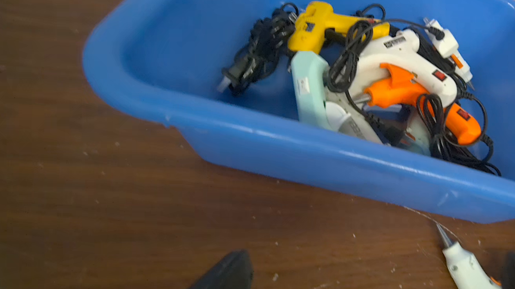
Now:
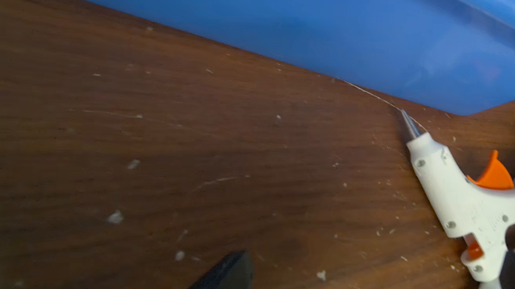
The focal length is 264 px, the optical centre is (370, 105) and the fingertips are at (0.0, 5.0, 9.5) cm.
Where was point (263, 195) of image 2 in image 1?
out of view
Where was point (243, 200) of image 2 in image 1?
out of view
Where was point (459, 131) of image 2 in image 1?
[482, 235]
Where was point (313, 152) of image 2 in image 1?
[378, 261]
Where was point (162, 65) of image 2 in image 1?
[285, 205]
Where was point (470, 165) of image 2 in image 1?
[494, 265]
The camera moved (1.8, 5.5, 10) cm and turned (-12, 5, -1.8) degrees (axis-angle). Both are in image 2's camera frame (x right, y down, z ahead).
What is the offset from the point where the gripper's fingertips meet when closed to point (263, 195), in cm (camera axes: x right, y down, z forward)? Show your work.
Match in image 1: out of view, so can't triangulate
Depth ≈ 15.4 cm
Right of the camera ≈ -6.2 cm
Down from the camera ≈ 4.9 cm
From the fingertips = (right, down, depth) - fingertips = (-6.2, 4.9, 15.4) - (0.0, 5.0, 9.5) = (-6.2, -0.1, 5.9) cm
Between the fingers? no
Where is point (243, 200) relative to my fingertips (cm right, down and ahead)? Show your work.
Match in image 1: out of view, so can't triangulate
Depth ≈ 14.9 cm
Right of the camera ≈ -7.2 cm
Down from the camera ≈ 5.0 cm
From the fingertips = (right, down, depth) - fingertips = (-7.2, 5.0, 14.9) - (0.0, 5.0, 9.5) = (-7.2, 0.0, 5.4) cm
Between the fingers? no
